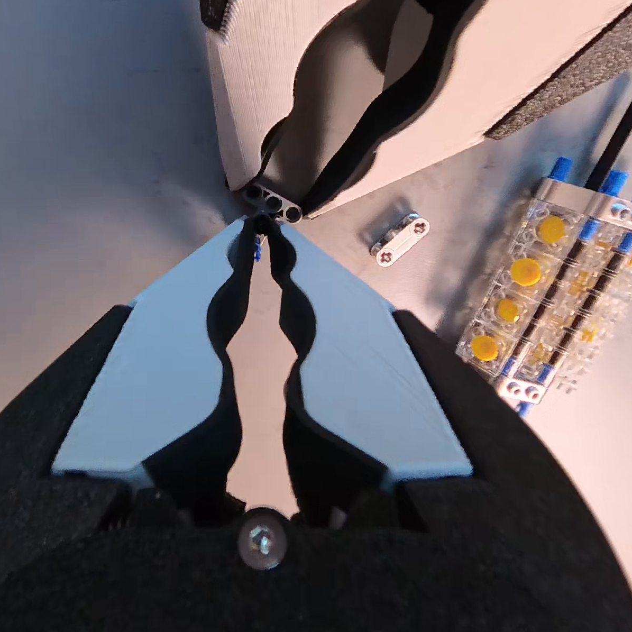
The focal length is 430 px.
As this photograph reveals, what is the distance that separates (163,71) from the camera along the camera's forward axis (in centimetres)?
12.6

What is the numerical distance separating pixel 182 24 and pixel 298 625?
5.90 inches

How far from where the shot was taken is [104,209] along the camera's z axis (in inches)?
5.62

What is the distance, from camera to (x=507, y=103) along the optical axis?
9.8 centimetres

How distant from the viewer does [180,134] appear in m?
0.136

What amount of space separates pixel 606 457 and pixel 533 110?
0.208 m

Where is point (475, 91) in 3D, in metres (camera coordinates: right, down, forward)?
(0.034, -0.050, 0.095)

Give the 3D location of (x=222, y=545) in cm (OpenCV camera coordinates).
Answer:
(-1.2, 2.7, 5.4)

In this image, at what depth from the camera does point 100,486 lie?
0.201ft

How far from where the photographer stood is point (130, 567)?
50mm

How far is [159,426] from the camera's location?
69mm

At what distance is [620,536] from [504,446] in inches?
10.38

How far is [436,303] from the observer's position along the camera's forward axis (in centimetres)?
18.7

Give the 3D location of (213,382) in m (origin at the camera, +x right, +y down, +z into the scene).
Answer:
(-0.020, 0.012, 0.078)

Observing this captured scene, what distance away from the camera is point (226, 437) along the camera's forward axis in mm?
73
